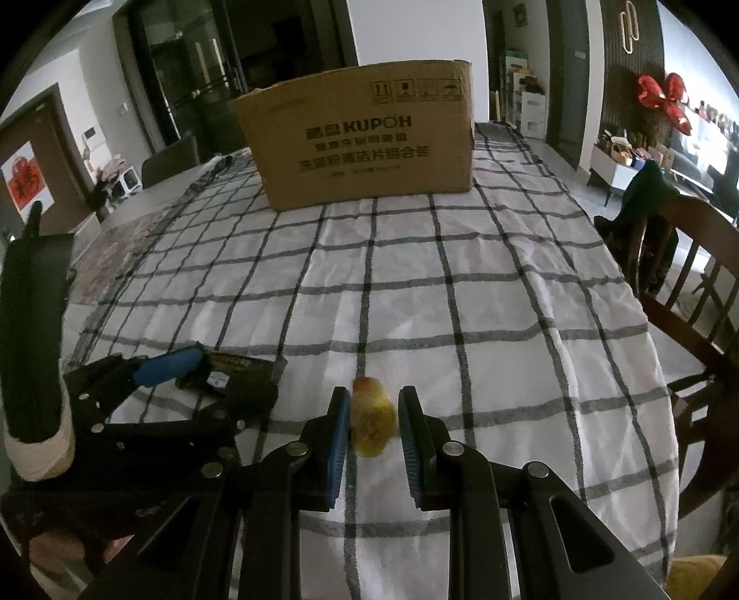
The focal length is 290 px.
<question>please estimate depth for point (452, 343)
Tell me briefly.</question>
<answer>16.9 cm.</answer>
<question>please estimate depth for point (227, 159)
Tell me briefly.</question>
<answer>56.1 cm.</answer>
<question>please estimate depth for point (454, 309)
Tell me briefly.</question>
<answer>18.5 cm.</answer>
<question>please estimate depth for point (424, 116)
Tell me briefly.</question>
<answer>21.4 cm.</answer>
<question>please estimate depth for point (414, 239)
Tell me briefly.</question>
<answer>23.9 cm.</answer>
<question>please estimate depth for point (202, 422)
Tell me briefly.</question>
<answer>9.8 cm.</answer>
